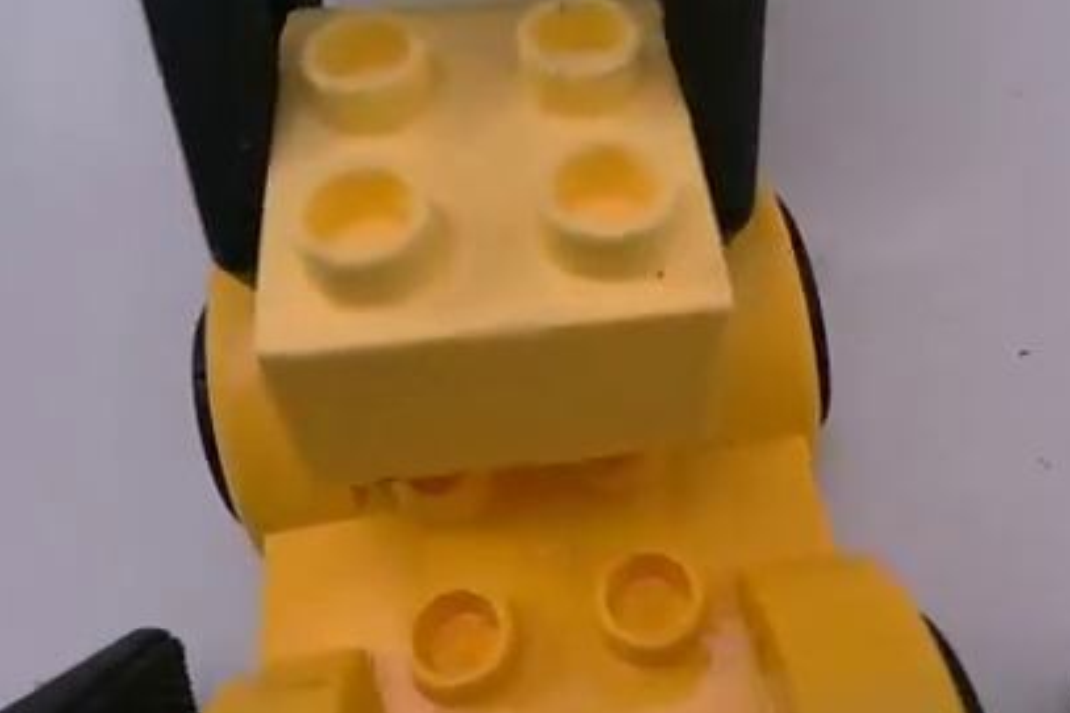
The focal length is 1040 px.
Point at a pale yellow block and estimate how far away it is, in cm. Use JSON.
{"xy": [495, 201], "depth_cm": 7.6}
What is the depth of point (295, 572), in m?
0.09
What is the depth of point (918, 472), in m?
0.12
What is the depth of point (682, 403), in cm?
7.8
